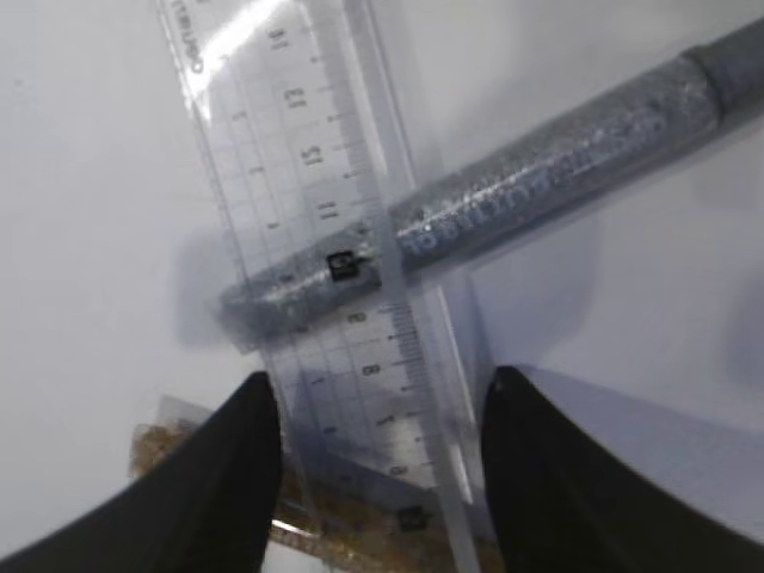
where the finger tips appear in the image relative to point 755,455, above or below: Above.
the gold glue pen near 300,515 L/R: Left.
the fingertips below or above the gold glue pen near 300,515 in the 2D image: Above.
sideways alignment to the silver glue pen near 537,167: 1.1 inches to the right.
